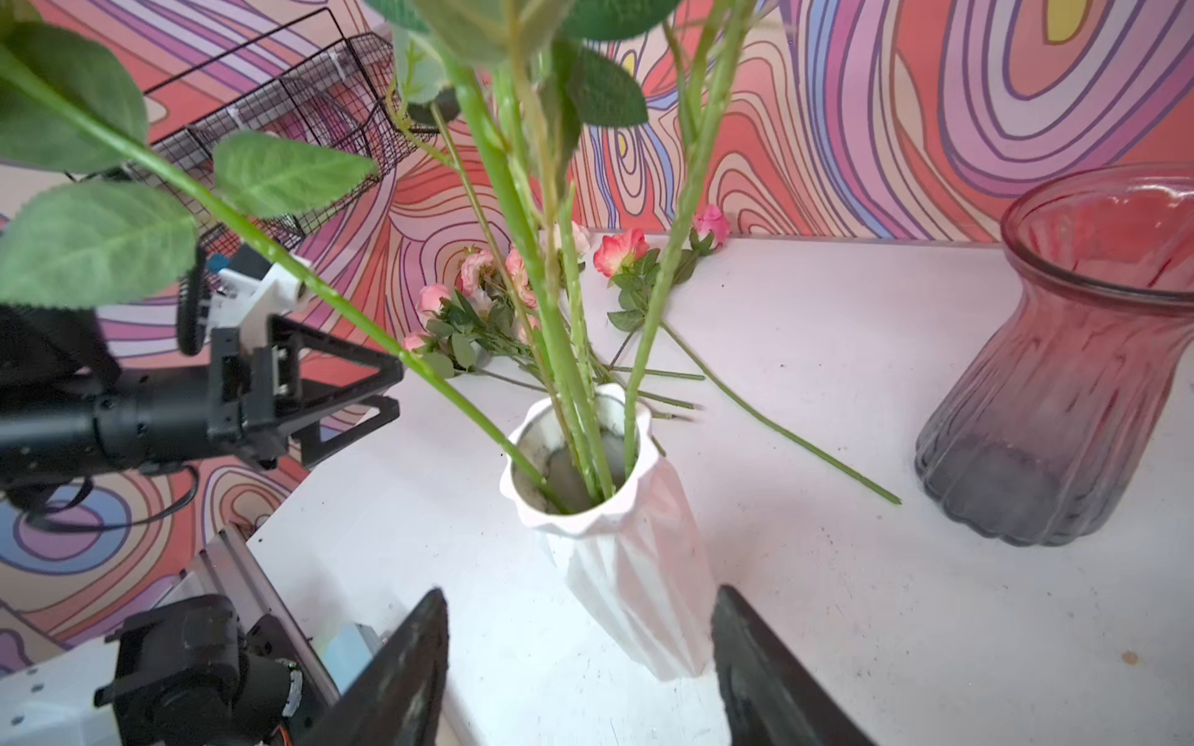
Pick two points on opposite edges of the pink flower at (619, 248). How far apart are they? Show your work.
Actual size ~ 8.6 cm
Opposite edges: (594, 265), (643, 233)
Size in pixels = sqrt((643 - 594)**2 + (265 - 233)**2) = 59 px
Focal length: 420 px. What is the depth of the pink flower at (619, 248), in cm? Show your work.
Depth = focal length * actual size / size in pixels = 420 * 8.6 / 59 = 61.2 cm
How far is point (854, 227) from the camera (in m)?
0.569
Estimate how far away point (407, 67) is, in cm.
16.4
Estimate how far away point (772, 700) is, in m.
0.066
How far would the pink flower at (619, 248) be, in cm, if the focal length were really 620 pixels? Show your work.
Depth = focal length * actual size / size in pixels = 620 * 8.6 / 59 = 90.4 cm
